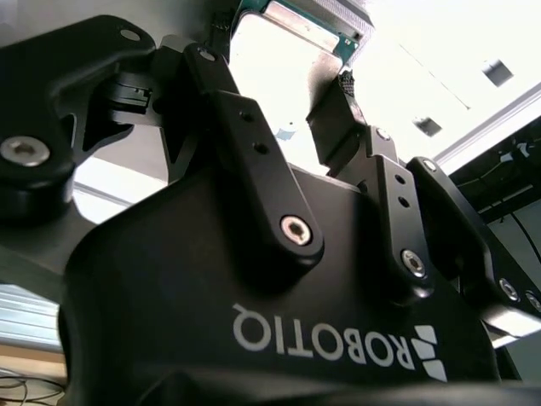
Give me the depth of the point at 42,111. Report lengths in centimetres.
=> 7 centimeters
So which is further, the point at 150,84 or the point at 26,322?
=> the point at 26,322
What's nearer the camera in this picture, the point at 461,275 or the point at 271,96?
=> the point at 461,275
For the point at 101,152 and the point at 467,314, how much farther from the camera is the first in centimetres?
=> 11 centimeters
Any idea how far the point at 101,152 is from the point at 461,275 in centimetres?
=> 19 centimeters
